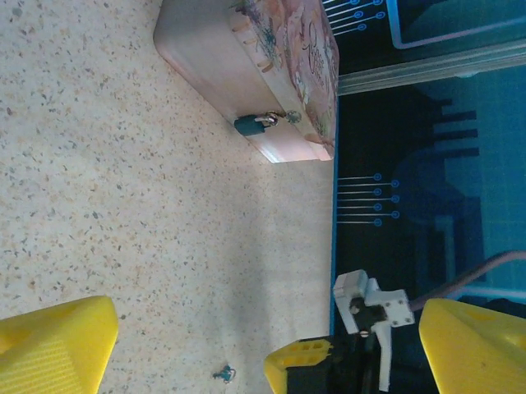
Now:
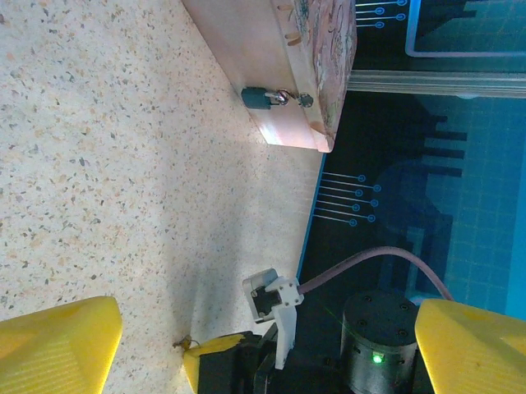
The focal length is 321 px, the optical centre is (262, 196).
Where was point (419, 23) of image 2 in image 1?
[400, 16]
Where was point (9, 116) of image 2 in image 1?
[26, 188]
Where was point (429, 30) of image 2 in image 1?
[412, 21]
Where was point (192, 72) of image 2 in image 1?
[183, 114]
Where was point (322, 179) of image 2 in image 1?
[338, 185]
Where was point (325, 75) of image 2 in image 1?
[309, 89]
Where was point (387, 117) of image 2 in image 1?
[391, 112]
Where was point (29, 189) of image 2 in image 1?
[53, 247]
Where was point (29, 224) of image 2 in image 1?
[57, 278]
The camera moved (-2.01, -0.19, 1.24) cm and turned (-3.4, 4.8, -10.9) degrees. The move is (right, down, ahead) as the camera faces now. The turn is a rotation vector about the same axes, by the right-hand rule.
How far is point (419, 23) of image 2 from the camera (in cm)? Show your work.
Same point in image 1: (400, 16)
Lens distortion: small
Without the rotation = (400, 16) rotated by (3.4, -4.8, 10.9) degrees = (406, 25)
Parallax in x = 406 - 419 = -13 px
Pixels from centre = 406 - 262 = 144 px
Depth = (focal length * move right - pixels from centre * move ahead) / parallax = (321 * (-2.01) - 144 * 1.24) / (-13) = (-645.21 - 178.56) / (-13) = -823.77 / (-13) = 63.4 cm
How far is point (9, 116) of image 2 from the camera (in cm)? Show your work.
Same point in image 1: (26, 188)
Lens distortion: small
Without the rotation = (26, 188) rotated by (3.4, -4.8, 10.9) degrees = (-12, 117)
Parallax in x = -12 - 9 = -21 px
Pixels from centre = -12 - 262 = -274 px
Depth = (focal length * move right - pixels from centre * move ahead) / parallax = (321 * (-2.01) - (-274) * 1.24) / (-21) = (-645.21 - (-339.76)) / (-21) = -305.45 / (-21) = 14.5 cm
